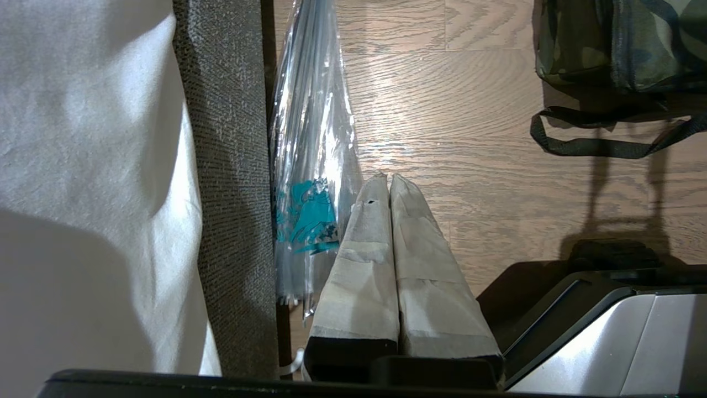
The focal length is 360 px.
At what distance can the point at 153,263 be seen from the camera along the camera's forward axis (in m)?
0.199

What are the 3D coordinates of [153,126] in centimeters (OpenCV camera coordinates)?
(-11.3, -4.3, 20.4)

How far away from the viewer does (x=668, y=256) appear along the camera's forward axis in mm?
558

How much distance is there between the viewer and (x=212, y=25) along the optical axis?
0.966 feet

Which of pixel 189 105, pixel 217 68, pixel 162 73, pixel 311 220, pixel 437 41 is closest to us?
pixel 162 73

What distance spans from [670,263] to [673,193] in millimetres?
110

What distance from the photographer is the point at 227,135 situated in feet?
1.043

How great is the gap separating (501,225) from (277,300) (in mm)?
364

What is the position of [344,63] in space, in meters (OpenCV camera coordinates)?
(-0.011, -0.219, 0.566)

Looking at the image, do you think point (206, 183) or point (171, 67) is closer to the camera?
point (171, 67)

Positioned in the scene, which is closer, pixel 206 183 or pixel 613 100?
pixel 206 183

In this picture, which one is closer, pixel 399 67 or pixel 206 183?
pixel 206 183

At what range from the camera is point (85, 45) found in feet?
0.537

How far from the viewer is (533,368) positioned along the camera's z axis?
337 millimetres

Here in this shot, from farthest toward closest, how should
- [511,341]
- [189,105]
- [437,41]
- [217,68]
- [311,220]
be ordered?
1. [437,41]
2. [311,220]
3. [511,341]
4. [217,68]
5. [189,105]

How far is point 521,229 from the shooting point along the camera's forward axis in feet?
1.848

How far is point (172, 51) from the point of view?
23.5 centimetres

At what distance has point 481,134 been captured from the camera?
0.558 metres

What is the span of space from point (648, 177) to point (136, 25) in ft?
2.232

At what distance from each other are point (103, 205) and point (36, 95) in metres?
0.053

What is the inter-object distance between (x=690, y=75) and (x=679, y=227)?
0.284m

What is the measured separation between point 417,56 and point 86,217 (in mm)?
512

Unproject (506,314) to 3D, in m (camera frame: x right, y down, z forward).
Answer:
(0.246, 0.178, 0.567)
